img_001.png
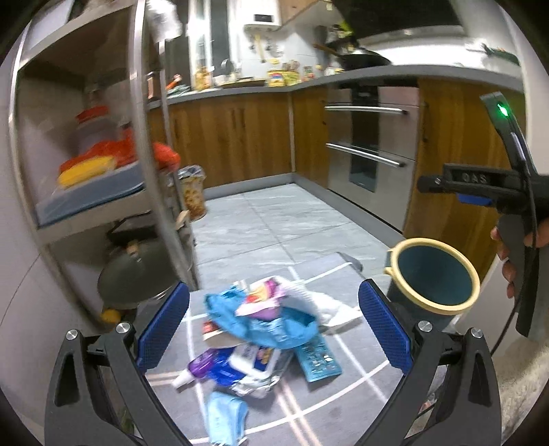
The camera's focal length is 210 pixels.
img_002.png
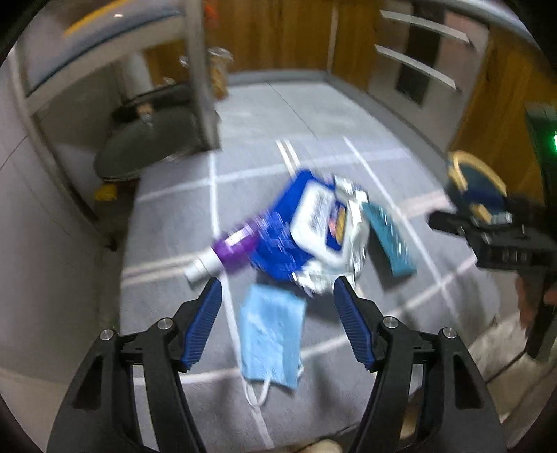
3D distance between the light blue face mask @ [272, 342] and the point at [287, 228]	10.1 cm
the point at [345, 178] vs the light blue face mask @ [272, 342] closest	the light blue face mask @ [272, 342]
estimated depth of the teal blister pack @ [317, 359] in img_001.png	26.9 cm
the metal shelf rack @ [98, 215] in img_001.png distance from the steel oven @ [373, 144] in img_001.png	100.9 cm
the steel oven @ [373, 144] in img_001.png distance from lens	82.3 cm
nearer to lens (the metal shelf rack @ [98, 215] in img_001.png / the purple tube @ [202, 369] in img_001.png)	the purple tube
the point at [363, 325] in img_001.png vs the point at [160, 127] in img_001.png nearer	the point at [363, 325] in img_001.png
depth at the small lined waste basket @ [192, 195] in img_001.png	120.3 cm
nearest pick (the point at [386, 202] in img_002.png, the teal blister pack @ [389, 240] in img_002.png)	the teal blister pack @ [389, 240] in img_002.png
